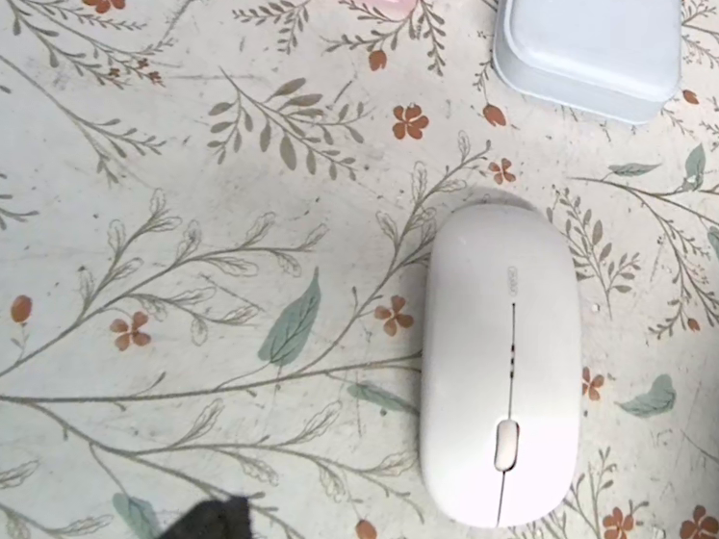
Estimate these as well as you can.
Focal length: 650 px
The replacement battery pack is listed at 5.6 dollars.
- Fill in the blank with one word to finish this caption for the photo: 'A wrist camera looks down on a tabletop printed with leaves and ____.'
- Flowers
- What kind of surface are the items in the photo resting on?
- They are resting on a pale surface with a floral and leafy pattern.
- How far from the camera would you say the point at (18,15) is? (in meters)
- 0.283 meters
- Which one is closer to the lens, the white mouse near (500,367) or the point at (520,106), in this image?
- the white mouse near (500,367)
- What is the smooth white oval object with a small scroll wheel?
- It is a computer mouse.
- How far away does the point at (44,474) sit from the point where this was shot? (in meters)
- 0.244 meters
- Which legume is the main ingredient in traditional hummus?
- Chickpeas
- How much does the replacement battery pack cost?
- 5.6 dollars
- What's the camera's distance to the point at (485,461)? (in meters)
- 0.229 meters
